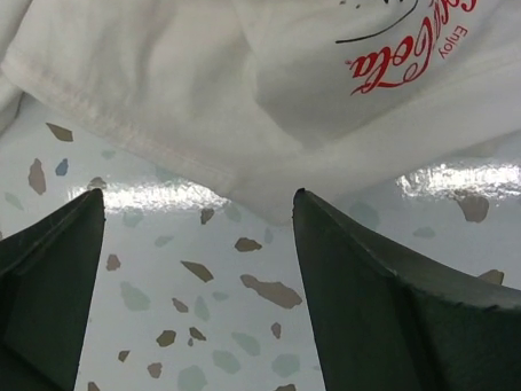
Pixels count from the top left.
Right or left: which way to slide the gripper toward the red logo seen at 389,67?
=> right
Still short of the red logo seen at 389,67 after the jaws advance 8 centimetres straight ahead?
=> no
